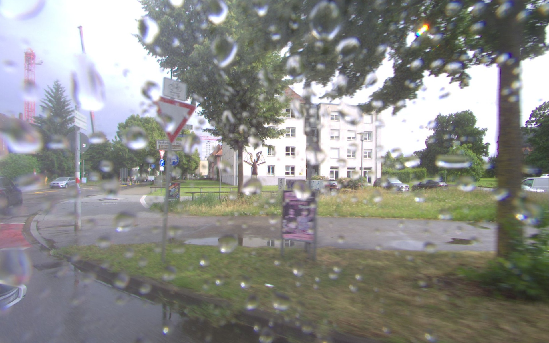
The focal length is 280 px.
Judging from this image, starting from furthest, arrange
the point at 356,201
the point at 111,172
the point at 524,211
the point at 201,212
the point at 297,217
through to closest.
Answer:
the point at 111,172 > the point at 356,201 > the point at 201,212 > the point at 297,217 > the point at 524,211

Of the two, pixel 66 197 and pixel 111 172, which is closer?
pixel 66 197

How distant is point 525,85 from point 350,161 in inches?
1595

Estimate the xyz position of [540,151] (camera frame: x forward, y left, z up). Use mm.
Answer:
(54580, -51744, 4783)

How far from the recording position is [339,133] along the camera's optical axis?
43.2 meters

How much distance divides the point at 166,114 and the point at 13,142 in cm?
6367

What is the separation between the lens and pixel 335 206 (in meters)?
11.5

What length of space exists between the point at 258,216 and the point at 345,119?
3605cm

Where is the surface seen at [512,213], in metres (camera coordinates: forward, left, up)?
(3.80, -3.22, -0.48)

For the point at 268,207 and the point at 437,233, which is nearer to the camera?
the point at 437,233

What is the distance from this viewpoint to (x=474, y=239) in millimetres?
6928

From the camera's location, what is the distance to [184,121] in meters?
4.90

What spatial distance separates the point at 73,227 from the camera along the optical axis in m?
8.49

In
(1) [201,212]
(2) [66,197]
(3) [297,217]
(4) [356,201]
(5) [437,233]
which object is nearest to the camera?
(3) [297,217]

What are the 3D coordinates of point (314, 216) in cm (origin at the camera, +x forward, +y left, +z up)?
(502, -71, -68)

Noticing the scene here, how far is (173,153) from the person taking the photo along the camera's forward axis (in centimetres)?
1424

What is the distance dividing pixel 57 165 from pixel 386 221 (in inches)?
2323

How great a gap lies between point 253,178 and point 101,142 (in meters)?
57.6

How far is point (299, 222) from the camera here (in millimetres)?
5113

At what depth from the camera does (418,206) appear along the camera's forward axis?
37.0 feet

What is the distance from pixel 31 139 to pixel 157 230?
57585 mm

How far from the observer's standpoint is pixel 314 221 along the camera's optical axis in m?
4.97

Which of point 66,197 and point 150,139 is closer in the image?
point 150,139
